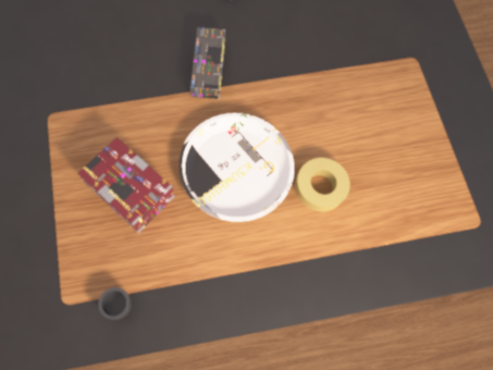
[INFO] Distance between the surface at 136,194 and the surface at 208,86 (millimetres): 174
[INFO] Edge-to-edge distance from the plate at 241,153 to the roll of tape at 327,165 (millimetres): 6
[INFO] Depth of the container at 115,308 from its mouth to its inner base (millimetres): 17
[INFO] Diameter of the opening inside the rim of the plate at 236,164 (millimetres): 133
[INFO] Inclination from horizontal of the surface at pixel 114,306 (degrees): 0
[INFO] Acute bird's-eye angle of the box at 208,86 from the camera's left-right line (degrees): 87
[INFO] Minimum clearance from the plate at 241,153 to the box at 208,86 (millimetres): 33
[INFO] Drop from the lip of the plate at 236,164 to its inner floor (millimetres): 15
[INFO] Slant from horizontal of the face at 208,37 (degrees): 0
